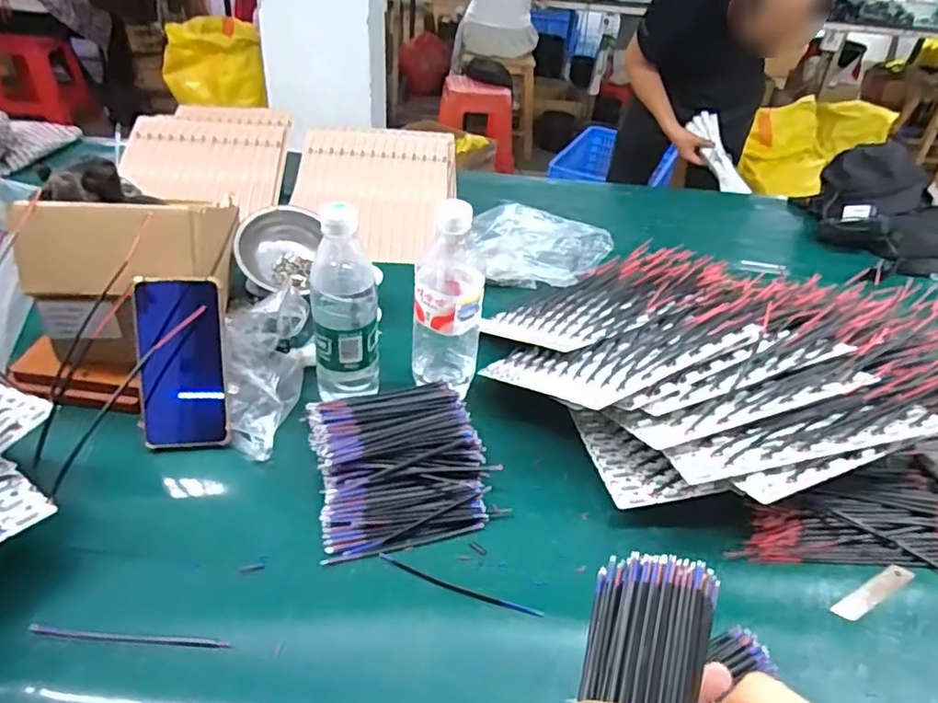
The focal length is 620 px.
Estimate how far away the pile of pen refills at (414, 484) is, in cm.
58.7
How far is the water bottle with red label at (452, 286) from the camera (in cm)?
64.7
